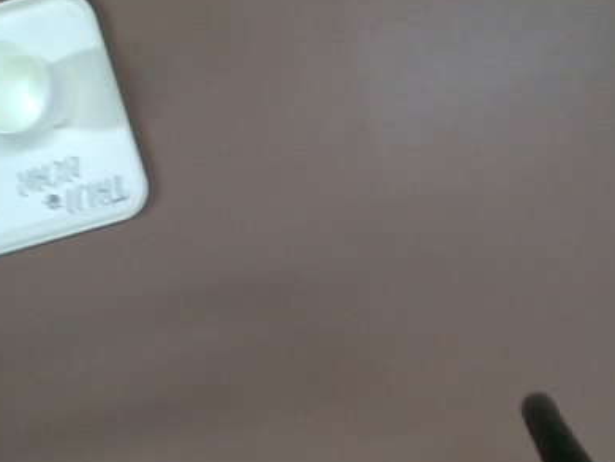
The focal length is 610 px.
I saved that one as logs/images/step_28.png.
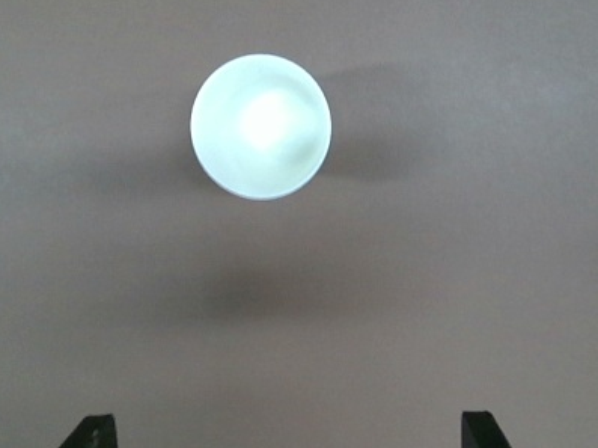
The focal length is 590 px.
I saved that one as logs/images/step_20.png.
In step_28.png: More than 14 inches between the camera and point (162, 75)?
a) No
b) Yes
b) Yes
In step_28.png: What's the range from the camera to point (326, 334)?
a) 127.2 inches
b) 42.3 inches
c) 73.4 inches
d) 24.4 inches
d) 24.4 inches
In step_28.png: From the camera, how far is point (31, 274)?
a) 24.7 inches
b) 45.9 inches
a) 24.7 inches
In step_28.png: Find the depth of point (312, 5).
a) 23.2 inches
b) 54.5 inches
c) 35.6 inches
a) 23.2 inches
